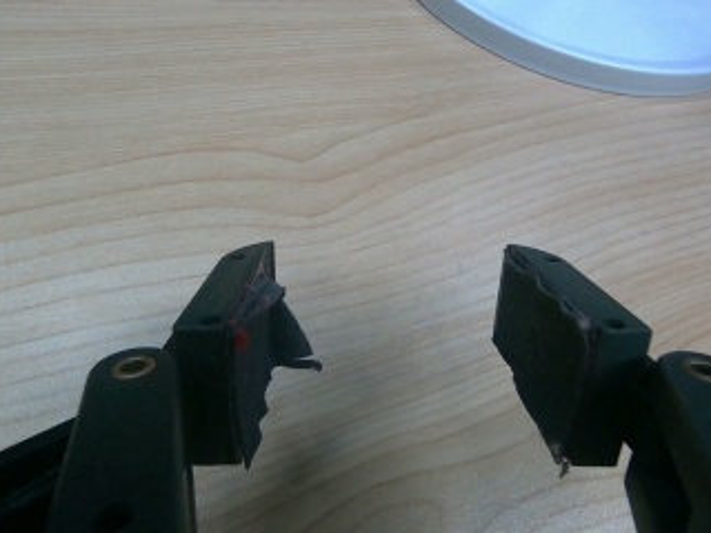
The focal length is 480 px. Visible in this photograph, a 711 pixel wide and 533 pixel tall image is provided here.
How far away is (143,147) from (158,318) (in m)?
0.068

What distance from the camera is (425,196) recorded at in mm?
174

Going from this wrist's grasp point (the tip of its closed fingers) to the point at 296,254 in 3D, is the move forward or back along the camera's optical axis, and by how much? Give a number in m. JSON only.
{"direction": "forward", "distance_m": 0.040}

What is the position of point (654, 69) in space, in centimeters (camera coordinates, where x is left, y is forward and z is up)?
(-13.5, 22.0, 8.9)

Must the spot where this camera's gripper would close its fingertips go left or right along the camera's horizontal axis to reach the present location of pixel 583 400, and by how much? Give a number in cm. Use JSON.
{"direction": "right", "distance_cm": 2.8}

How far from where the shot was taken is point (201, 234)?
15.3 cm

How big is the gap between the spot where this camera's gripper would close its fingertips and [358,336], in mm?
32

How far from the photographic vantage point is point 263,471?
12.0 centimetres

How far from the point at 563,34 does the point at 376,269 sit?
0.157 metres

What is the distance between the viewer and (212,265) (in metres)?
0.148

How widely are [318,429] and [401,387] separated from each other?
2.6cm

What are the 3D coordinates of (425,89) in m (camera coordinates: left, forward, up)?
(-0.030, 0.207, 0.076)

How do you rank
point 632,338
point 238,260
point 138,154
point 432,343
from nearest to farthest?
point 632,338
point 238,260
point 432,343
point 138,154

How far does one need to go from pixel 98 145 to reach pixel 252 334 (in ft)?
0.415

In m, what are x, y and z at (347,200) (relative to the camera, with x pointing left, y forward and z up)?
(0.003, 0.168, 0.023)

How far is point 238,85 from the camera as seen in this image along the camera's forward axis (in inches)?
7.55

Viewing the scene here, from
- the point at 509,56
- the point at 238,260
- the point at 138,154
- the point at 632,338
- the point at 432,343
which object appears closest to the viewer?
the point at 632,338

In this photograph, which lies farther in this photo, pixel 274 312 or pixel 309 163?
pixel 309 163

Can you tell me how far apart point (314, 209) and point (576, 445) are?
11.1cm

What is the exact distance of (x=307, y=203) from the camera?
165 mm

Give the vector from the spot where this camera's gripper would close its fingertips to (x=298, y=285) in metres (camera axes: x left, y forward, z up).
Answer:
(0.025, 0.035, 0.002)

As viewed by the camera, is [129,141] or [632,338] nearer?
[632,338]

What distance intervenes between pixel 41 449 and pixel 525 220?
158mm

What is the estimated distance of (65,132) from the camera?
0.167 m

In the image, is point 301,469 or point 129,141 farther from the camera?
point 129,141

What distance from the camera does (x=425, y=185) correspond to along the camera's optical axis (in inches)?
6.99

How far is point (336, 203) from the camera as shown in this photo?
16.7 cm
